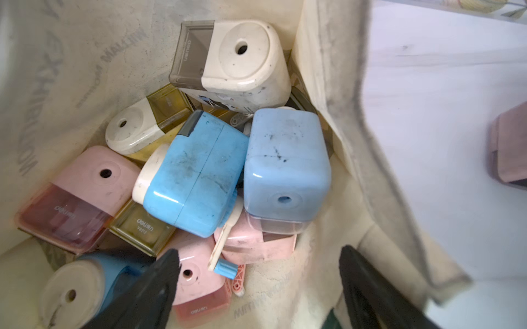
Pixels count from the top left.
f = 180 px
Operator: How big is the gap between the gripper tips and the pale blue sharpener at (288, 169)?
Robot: approx. 4.8 centimeters
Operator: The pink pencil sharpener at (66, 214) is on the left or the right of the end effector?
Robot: left
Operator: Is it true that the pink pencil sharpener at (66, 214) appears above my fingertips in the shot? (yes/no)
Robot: yes
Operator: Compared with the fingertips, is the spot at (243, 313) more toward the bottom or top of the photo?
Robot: bottom
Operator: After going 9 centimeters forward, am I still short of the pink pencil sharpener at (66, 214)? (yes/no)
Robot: no
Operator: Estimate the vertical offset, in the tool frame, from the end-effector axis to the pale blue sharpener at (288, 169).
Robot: up by 3.7 centimeters
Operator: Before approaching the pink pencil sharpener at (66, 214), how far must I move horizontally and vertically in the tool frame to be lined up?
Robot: left by 16.0 centimeters; down by 2.0 centimeters
